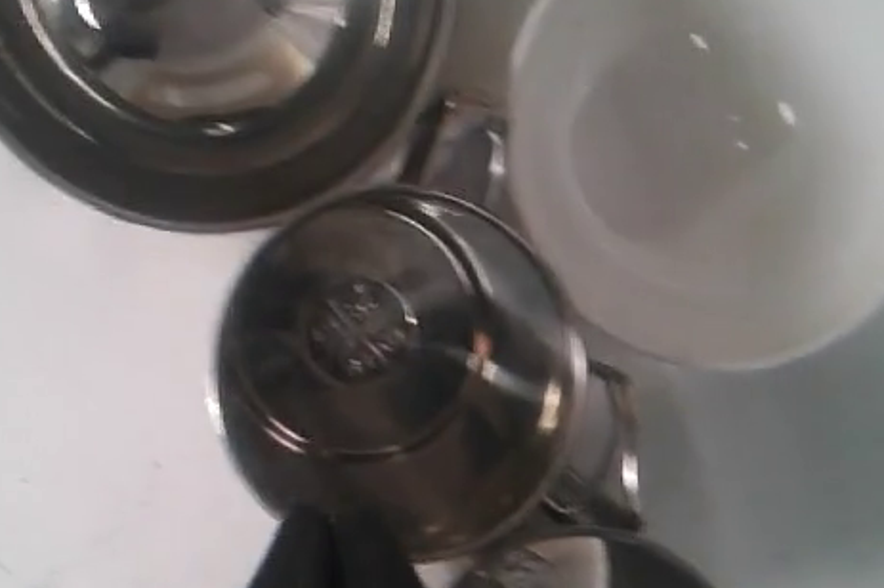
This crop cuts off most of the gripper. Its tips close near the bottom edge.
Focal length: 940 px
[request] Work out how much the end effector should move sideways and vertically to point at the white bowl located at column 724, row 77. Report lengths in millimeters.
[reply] 120 millimetres right and 42 millimetres up.
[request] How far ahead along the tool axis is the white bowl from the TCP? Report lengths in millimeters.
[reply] 193 millimetres.
